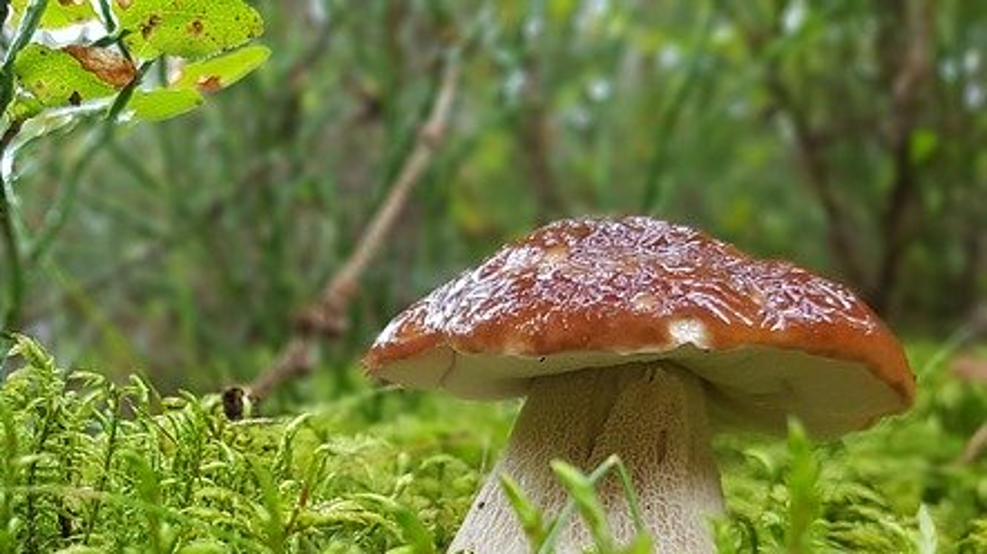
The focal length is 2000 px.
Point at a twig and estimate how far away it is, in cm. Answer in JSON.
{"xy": [367, 249], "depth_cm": 67.9}
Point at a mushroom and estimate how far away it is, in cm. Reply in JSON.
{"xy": [633, 392], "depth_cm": 38.1}
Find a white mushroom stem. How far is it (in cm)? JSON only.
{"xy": [586, 441], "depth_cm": 38.4}
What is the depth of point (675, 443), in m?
0.382
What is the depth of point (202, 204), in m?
0.866
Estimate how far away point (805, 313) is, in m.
0.346
